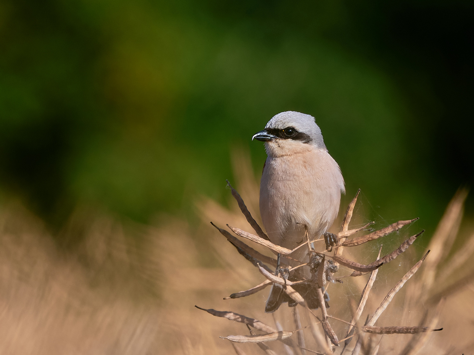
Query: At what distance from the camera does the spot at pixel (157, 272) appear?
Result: approximately 32.0 centimetres
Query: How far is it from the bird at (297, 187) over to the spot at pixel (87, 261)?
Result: approximately 14.6 centimetres
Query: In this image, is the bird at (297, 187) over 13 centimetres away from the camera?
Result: yep
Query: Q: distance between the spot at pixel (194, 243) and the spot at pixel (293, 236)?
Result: approximately 7.0 centimetres
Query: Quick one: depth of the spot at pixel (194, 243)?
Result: approximately 35.0 centimetres
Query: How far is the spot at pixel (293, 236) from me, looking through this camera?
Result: approximately 32.1 centimetres
